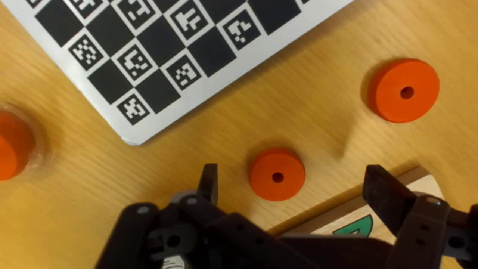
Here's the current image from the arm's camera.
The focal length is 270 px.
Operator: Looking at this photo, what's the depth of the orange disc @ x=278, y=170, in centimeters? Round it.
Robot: 18 centimeters
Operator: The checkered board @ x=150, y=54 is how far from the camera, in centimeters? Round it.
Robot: 15 centimeters
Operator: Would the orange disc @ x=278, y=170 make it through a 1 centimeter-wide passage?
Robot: No
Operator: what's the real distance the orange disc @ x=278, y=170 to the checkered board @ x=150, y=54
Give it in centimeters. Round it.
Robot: 10 centimeters
